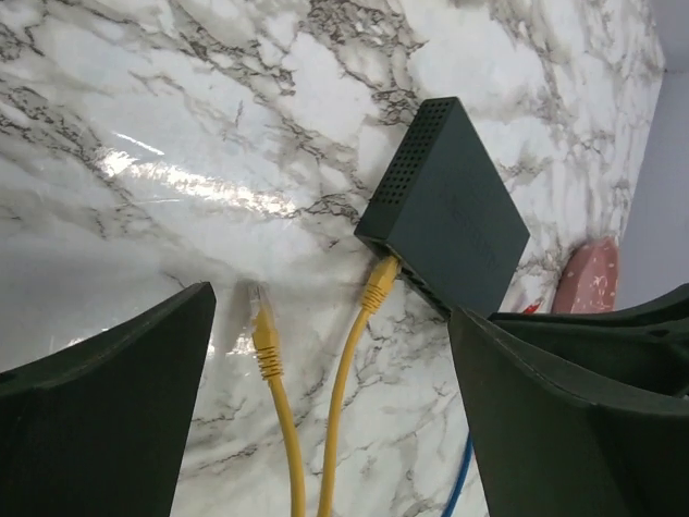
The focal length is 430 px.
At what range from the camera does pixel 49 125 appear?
13.8cm

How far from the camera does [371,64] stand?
0.757ft

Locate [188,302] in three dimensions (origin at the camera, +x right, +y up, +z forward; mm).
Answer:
(-50, -14, 136)

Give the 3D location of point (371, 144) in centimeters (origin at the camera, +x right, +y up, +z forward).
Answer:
(1.5, 6.5, 24.1)

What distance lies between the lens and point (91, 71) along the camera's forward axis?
0.470 feet

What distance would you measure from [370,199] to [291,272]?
0.218ft

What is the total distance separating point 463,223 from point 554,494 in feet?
0.707

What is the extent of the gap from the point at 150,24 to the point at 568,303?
1.582ft

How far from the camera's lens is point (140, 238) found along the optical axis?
0.537 ft

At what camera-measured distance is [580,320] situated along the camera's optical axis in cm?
24.0

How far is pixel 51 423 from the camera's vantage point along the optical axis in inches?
2.75

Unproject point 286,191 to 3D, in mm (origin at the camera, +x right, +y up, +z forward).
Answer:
(-28, 33, 207)

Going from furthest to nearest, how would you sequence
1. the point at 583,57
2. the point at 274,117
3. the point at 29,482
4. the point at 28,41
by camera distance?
1. the point at 583,57
2. the point at 274,117
3. the point at 28,41
4. the point at 29,482

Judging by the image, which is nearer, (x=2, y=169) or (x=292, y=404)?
(x=2, y=169)

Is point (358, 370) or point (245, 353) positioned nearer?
point (245, 353)

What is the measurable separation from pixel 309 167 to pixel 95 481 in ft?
0.533

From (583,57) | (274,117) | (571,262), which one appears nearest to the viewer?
(274,117)

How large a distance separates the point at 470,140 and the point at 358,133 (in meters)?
0.079

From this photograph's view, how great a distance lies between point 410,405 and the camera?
12.56 inches

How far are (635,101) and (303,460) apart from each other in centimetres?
64.5

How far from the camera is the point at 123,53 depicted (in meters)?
0.149

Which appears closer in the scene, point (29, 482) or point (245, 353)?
point (29, 482)

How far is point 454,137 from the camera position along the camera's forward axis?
253 millimetres
